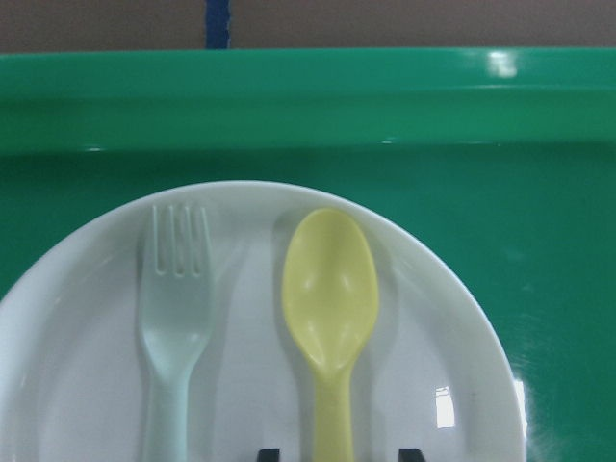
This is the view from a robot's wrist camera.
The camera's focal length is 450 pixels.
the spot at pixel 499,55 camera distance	13.9 cm
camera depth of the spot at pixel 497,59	13.9 cm
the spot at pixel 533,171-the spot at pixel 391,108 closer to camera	The spot at pixel 391,108
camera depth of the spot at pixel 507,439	14.9 cm
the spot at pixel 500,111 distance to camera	15.2 cm
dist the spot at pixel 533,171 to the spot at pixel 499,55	5.3 cm
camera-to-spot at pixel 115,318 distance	15.4 cm
